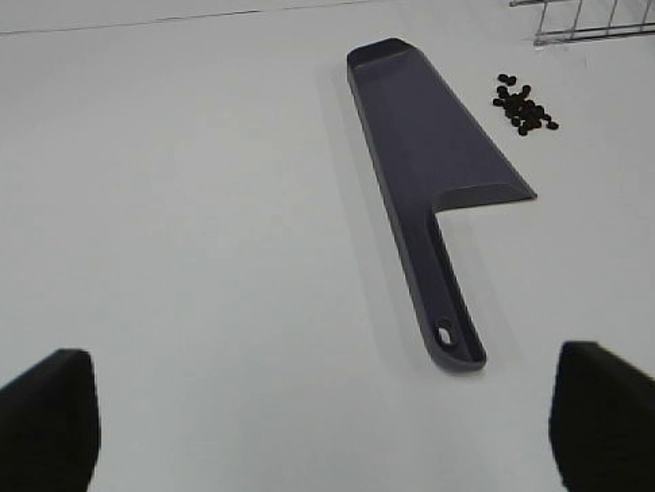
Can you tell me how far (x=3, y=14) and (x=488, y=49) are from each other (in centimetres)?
47.0

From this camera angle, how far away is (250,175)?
0.506 m

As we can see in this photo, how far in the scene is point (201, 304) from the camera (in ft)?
1.411

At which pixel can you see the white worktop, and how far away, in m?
(165, 222), 0.476 m

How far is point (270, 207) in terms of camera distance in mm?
484

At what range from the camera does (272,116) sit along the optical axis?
0.550 m

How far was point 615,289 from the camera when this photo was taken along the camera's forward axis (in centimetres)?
43.8

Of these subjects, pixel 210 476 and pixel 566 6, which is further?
pixel 566 6

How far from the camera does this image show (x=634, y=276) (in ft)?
1.461

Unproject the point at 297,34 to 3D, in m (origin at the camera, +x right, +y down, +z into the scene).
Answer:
(-0.028, -0.202, 0.629)

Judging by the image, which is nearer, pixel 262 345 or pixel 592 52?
pixel 262 345

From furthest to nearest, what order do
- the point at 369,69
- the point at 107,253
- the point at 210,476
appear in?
the point at 369,69, the point at 107,253, the point at 210,476

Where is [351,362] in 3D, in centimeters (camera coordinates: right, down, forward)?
(1.5, 7.0, 40.3)

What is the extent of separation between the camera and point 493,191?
0.494 m

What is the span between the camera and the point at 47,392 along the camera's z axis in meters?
0.101

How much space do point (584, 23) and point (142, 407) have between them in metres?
0.535

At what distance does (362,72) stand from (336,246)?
19.9 cm

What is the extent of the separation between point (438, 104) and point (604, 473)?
0.476 m
